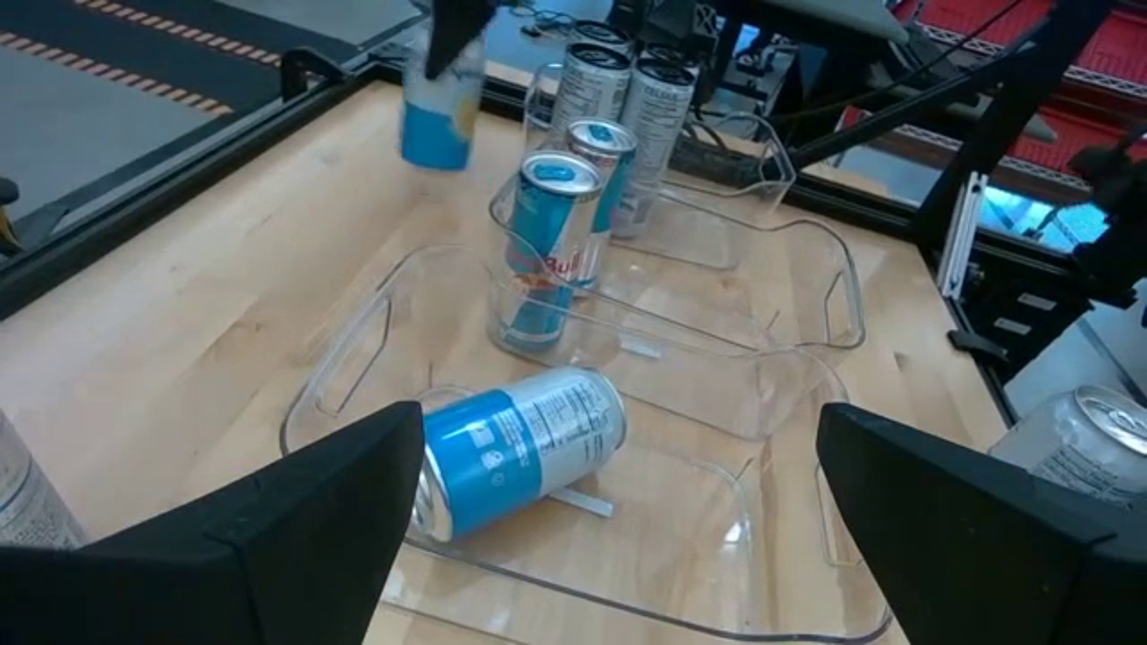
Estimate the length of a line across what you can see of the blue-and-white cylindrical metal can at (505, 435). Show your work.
True size ≈ 6.1 cm
Edges: (486, 393), (535, 498)
Size in the image = √((535 - 486)² + (498 - 393)²) = 116 px
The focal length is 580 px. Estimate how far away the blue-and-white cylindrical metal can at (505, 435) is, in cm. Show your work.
Distance from the camera = focal length × true size / size in the image = 580 × 6.1 / 116 = 30.5 cm
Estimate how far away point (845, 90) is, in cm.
131.4
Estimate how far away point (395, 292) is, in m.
0.452
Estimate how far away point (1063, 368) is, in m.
2.522
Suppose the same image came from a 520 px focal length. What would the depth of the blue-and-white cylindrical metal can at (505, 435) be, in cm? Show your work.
Distance from the camera = focal length × true size / size in the image = 520 × 6.1 / 116 = 27.3 cm
